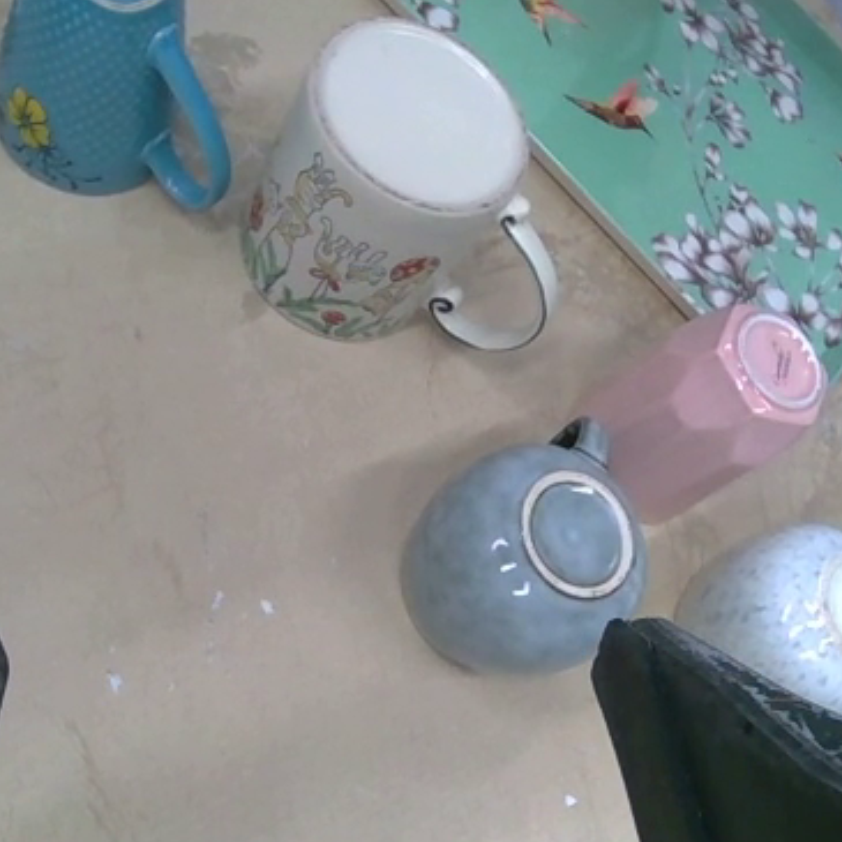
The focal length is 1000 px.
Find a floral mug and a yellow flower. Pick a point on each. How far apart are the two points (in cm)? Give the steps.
Floral mug: pixel (391, 183), depth ~ 39.3 cm
Yellow flower: pixel (24, 107), depth ~ 42.5 cm
Gap across the image ~ 16.3 cm
Depth gap = 42.5 - 39.3 = 3.2 cm
Straight-line distance = sqrt(gap across the image**2 + depth gap**2) = sqrt(16.3**2 + 3.2**2) = 16.6 cm
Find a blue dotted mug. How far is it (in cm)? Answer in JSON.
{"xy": [91, 74], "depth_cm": 40.4}
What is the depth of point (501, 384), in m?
0.52
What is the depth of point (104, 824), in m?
0.38
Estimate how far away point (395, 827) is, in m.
0.42
